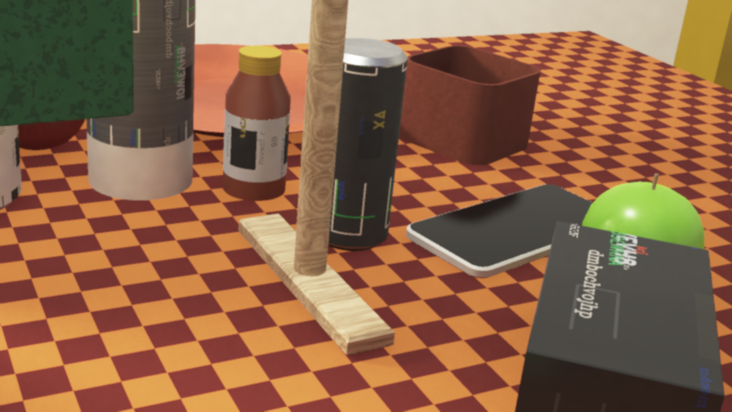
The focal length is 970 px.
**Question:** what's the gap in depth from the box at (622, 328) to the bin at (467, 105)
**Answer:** 33.5 cm

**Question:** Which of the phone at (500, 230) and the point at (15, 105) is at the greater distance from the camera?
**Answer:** the phone at (500, 230)

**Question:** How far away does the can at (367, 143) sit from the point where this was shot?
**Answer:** 61.7 cm

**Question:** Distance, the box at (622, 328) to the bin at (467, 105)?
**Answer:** 36.5 cm

